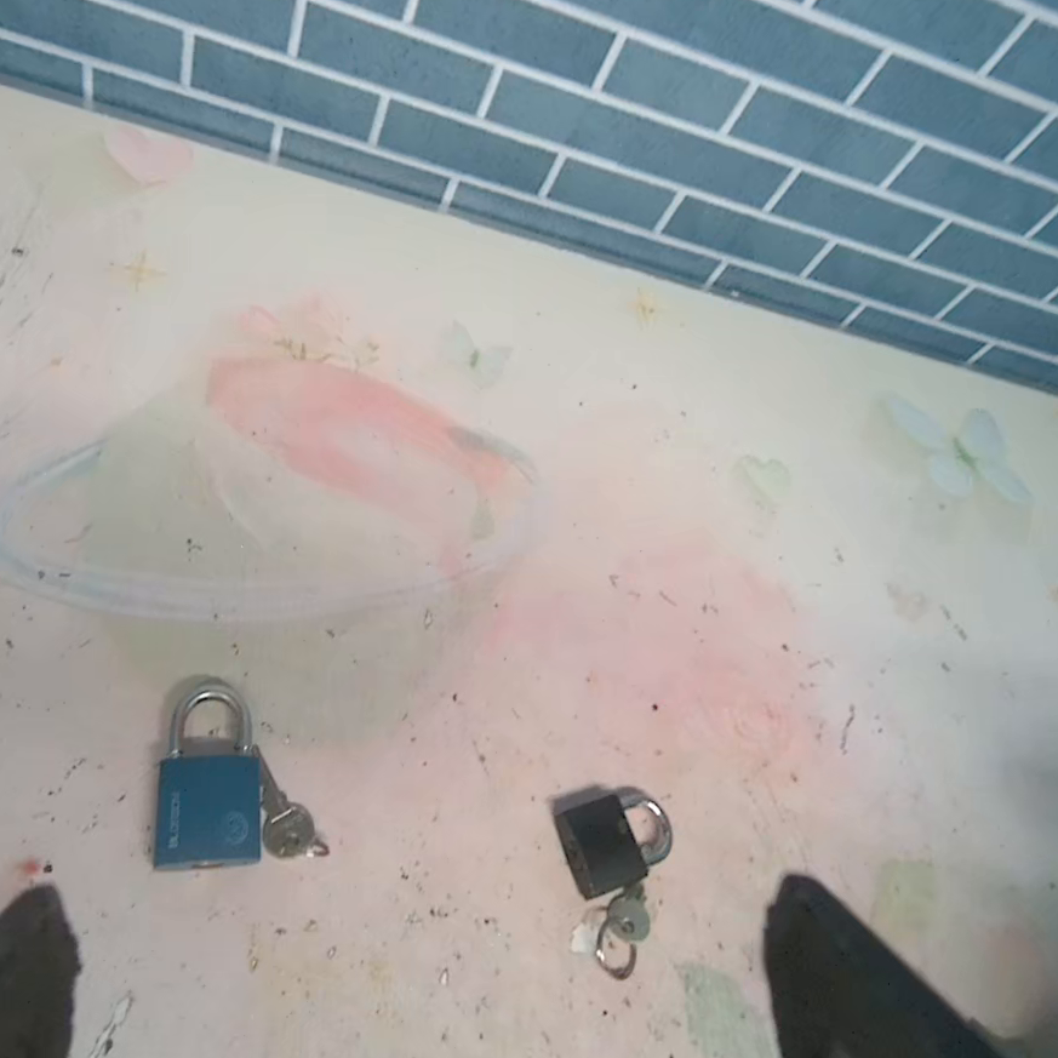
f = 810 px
[request] With the blue padlock at 212,785 as reference, answer right or left: where is the black padlock at 607,861 in the image?
[reply] right
[request] Does the blue padlock at 212,785 measure more than 0.019 meters in width?
[reply] yep
